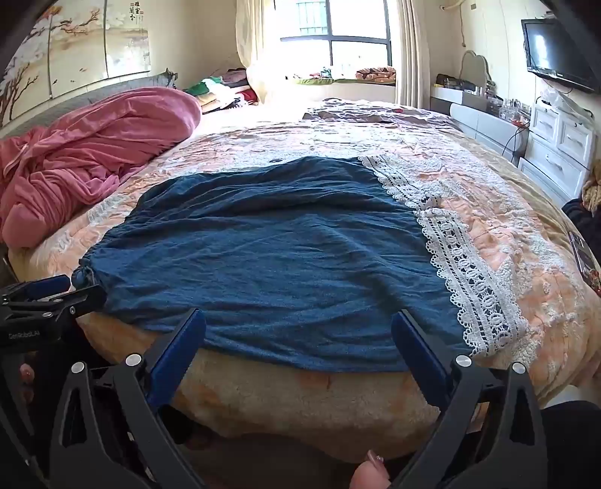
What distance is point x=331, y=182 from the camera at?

Roughly 34.6 centimeters.

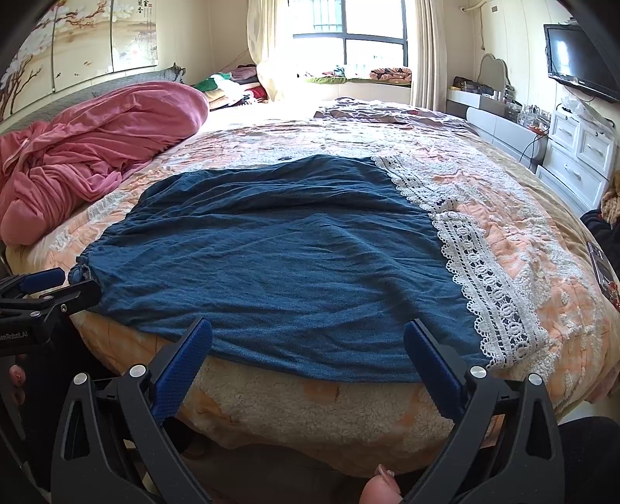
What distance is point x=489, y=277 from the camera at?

Roughly 17.2 centimeters.

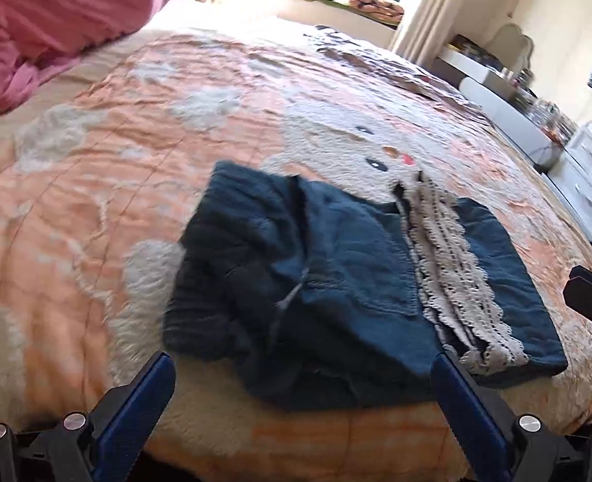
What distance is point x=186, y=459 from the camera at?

Roughly 13.6 centimeters.

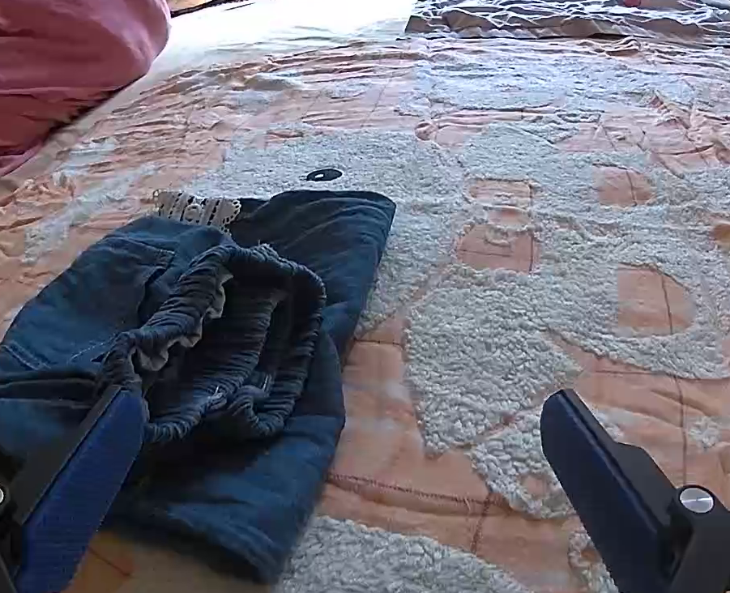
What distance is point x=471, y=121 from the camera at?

Roughly 44.3 centimeters.

